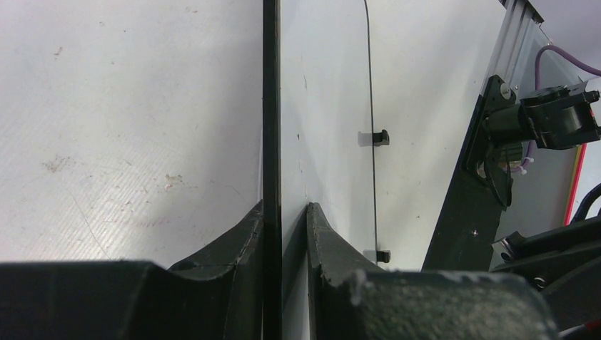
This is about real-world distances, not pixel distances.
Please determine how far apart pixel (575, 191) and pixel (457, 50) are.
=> 39.0 cm
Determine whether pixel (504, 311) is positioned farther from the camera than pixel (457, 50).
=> Nope
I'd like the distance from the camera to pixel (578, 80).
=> 68.7 cm
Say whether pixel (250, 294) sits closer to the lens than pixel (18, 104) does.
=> Yep
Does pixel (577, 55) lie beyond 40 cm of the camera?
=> Yep
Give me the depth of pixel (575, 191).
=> 61.4 cm
